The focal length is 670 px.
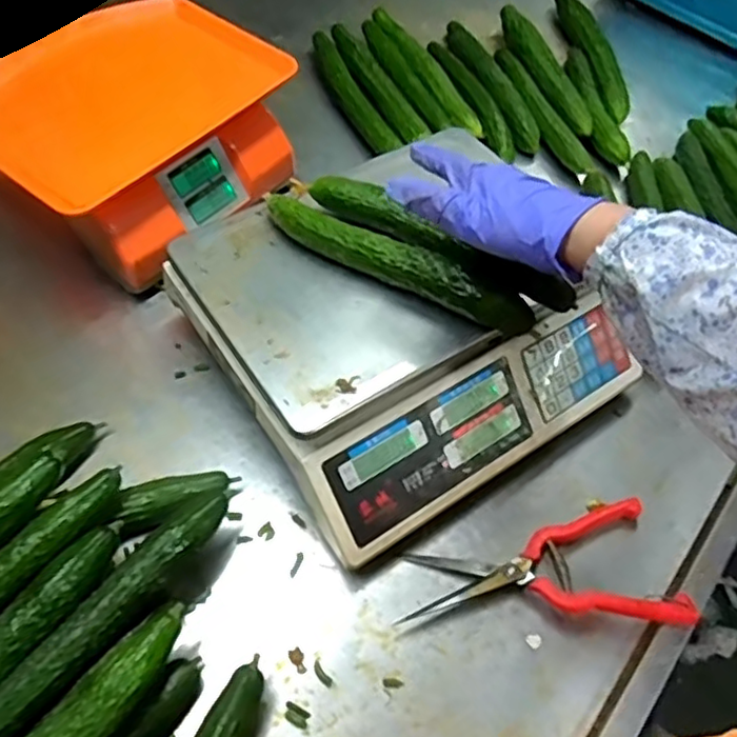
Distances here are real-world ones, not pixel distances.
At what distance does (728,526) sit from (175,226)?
22.38 inches

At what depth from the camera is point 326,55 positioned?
871 millimetres

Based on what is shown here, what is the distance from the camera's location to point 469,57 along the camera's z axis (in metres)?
0.89

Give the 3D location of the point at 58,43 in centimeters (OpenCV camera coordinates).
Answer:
(-32.0, -33.5, 69.3)

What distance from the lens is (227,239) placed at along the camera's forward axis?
579 mm

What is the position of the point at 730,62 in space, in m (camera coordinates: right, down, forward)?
(0.518, -0.438, 0.961)

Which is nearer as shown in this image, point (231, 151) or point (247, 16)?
point (231, 151)

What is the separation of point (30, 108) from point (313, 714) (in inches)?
23.39

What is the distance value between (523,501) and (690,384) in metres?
0.23

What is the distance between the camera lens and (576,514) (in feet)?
1.91

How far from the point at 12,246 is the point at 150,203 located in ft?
0.61

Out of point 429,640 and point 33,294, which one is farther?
point 33,294

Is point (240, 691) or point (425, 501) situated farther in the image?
point (425, 501)

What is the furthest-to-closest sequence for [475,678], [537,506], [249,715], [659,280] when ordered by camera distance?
[537,506] > [475,678] > [249,715] > [659,280]

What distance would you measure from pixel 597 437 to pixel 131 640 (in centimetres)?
42.9

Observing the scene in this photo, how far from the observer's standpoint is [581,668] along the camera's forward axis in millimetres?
510

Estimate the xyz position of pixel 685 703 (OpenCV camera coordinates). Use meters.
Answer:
(0.578, 0.611, 1.223)

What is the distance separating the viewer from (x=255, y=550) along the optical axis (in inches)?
21.49

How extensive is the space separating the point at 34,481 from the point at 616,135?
0.73 metres

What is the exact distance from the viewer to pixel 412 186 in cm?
46.9

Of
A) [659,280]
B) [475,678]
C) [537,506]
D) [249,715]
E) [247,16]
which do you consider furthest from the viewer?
[247,16]

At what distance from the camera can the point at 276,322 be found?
527 mm

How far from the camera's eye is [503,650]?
0.51 metres
